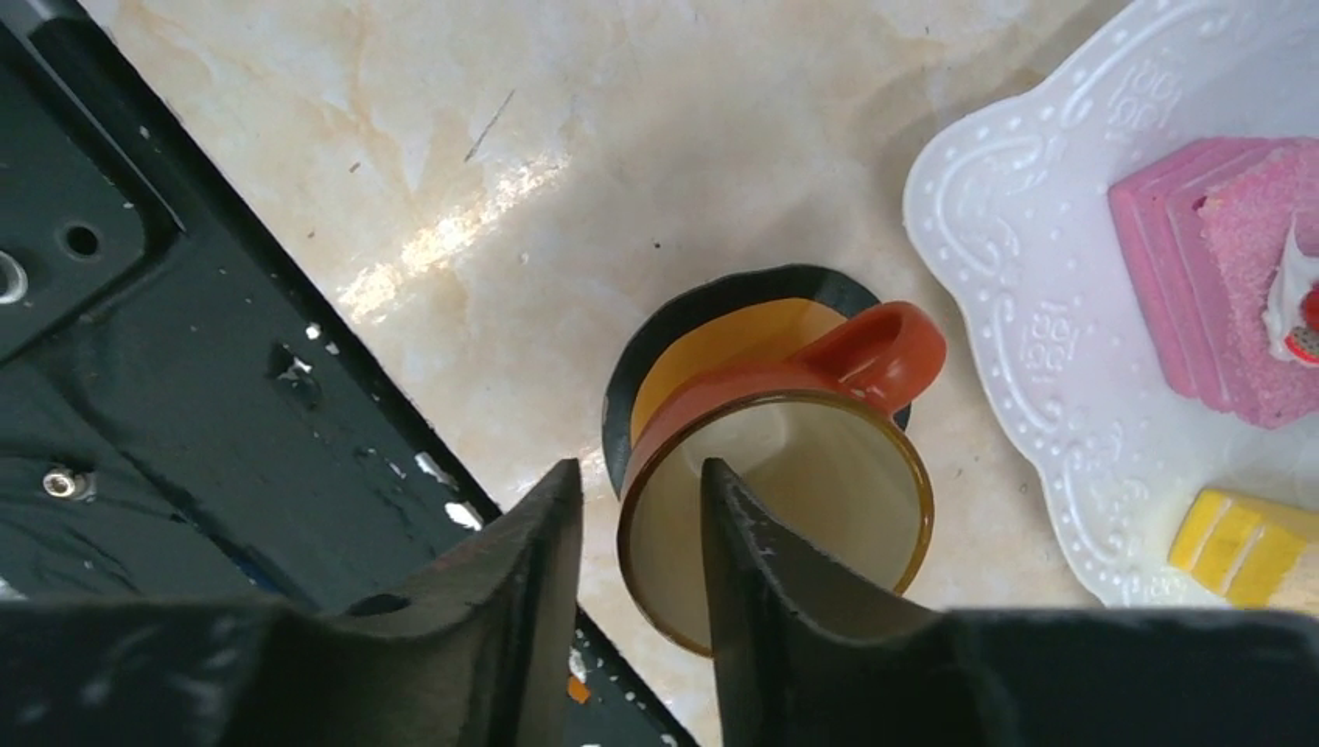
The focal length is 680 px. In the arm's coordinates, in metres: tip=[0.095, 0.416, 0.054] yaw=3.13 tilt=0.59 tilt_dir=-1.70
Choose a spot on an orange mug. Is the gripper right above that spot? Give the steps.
Orange mug: pixel (789, 419)
Going straight down, the gripper lands at: (642, 470)
Gap right in the image: about 0.036 m
Gap up in the image: about 0.007 m
Image right, in the arm's axes = (cos(yaw), sin(yaw)) = (cos(3.13), sin(3.13)) = (-1.000, 0.012)
Image up, in the arm's axes = (-sin(yaw), cos(yaw)) = (-0.012, -1.000)
Move = gap right * image right + gap up * image up = 0.036 * (-1.000, 0.012) + 0.007 * (-0.012, -1.000) = (-0.036, -0.007) m
New position = tip + move = (0.095, 0.416) + (-0.036, -0.007) = (0.059, 0.409) m
Length of the move = sqrt((-0.036)^2 + (-0.007)^2) = 0.037 m
Lined up (within 0.02 m)? 0.037 >= 0.02, so no
